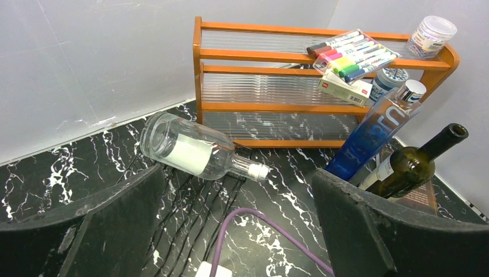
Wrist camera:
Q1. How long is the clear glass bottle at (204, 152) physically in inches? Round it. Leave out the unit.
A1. 9

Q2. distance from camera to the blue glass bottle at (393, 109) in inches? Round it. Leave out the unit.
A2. 17

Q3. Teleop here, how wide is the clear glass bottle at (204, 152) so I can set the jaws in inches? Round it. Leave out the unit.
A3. 4

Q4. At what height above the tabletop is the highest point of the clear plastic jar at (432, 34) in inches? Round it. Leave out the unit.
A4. 14

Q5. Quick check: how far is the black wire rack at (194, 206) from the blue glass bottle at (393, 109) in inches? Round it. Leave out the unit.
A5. 17

